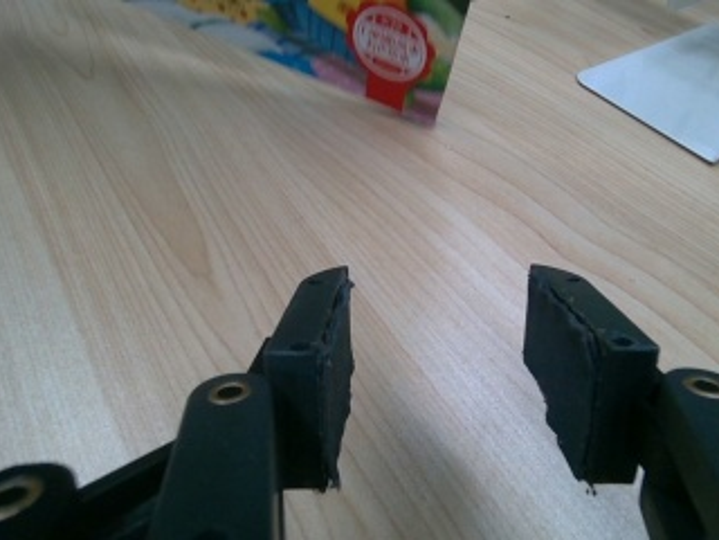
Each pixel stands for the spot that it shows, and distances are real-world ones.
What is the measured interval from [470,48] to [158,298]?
0.687ft

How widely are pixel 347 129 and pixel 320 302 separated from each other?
146mm

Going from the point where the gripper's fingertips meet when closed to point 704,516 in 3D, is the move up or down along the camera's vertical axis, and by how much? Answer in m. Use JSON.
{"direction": "down", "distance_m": 0.020}

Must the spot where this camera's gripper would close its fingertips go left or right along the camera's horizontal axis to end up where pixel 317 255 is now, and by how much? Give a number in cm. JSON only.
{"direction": "left", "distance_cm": 3.2}

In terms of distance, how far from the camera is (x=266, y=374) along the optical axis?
2.82 inches

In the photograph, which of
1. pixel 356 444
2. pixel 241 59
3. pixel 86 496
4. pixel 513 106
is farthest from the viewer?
pixel 241 59

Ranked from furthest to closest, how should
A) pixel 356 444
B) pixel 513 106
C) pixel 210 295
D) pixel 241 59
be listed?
pixel 241 59 > pixel 513 106 > pixel 210 295 > pixel 356 444

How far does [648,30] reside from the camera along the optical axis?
0.284 metres

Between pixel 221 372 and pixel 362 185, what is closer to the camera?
pixel 221 372

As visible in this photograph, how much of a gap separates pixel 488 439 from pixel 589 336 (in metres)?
0.067

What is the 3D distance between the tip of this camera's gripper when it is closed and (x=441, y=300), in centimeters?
4.7

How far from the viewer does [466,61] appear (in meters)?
0.255

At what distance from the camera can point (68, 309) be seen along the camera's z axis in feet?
0.510

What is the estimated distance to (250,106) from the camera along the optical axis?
0.225m

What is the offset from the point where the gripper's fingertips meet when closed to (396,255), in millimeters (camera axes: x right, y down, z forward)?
(-5, -12, 58)

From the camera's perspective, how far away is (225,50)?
257 millimetres

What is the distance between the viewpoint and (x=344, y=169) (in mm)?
198

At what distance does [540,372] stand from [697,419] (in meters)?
0.035

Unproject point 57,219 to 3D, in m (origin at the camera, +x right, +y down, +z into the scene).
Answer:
(-0.105, -0.018, 0.179)

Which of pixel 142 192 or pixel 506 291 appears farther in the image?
pixel 142 192

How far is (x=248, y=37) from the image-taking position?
24.9cm

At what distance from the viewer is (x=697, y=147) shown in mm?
207

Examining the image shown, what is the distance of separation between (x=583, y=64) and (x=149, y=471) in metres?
0.279

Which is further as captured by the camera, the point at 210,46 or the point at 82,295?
the point at 210,46

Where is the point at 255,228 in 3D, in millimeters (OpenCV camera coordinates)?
(-37, -15, 177)

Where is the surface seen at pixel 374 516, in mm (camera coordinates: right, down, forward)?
(4, 59, 117)

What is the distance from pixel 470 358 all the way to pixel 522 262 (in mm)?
45
